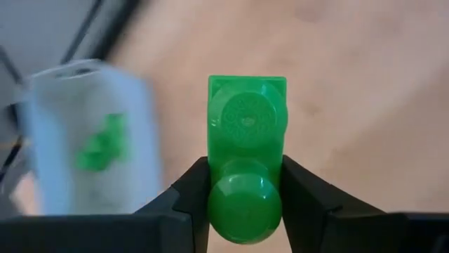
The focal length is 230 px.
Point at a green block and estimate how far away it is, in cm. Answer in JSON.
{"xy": [247, 101], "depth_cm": 8.1}
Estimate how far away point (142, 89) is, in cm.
27.8
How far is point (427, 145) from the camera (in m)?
0.20
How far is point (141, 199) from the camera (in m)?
0.25
